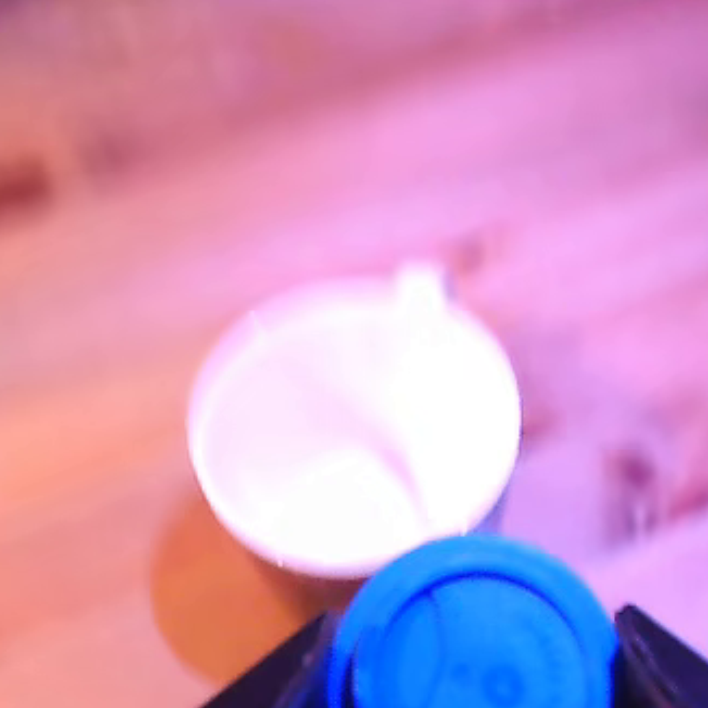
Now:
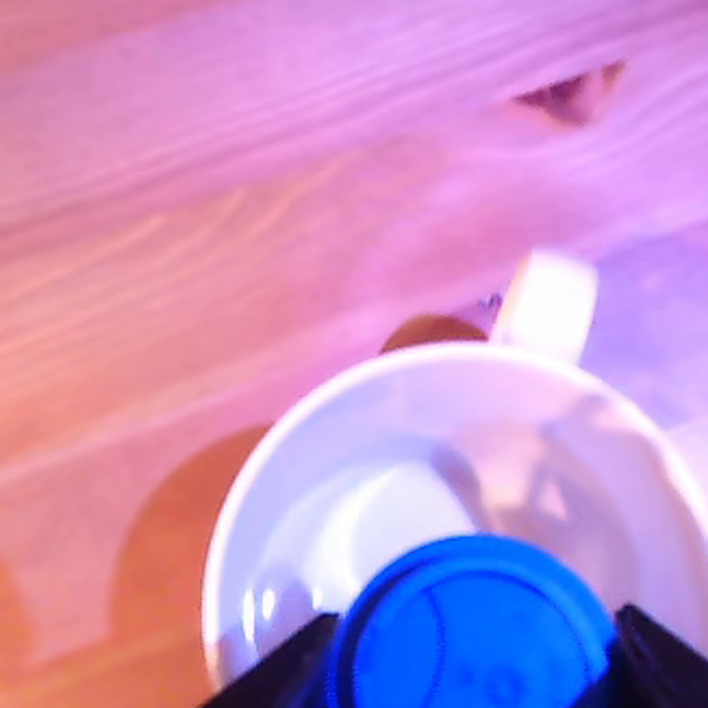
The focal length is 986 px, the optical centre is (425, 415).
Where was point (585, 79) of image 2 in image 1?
[480, 236]
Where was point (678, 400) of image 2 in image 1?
[561, 414]
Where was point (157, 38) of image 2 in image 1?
[214, 238]
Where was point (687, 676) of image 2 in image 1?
on the gripper
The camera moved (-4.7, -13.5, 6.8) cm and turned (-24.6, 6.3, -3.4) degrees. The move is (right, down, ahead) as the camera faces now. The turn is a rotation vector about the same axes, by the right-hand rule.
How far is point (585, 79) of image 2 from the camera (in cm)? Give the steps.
Same point in image 1: (480, 236)
Lens distortion: small
With the camera's turn undone = (480, 236) rotated by (24.6, -6.3, 3.4) degrees = (397, -271)
Shift in y = -271 - 79 = -350 px
Pixels from centre = -271 - 415 = -686 px
Depth = (focal length * move down - pixels from centre * move ahead) / shift = (986 * (-13.5) - (-686) * 6.8) / (-350) = (-13311 - (-4664.8)) / (-350) = -8646.2 / (-350) = 24.7 cm
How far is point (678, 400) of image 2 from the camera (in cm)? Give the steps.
Same point in image 1: (561, 414)
Lens distortion: small
With the camera's turn undone = (561, 414) rotated by (24.6, -6.3, 3.4) degrees = (471, -30)
Shift in y = -30 - 400 = -430 px
Pixels from centre = -30 - 415 = -445 px
Depth = (focal length * move down - pixels from centre * move ahead) / shift = (986 * (-13.5) - (-445) * 6.8) / (-430) = (-13311 - (-3026)) / (-430) = -10285 / (-430) = 23.9 cm
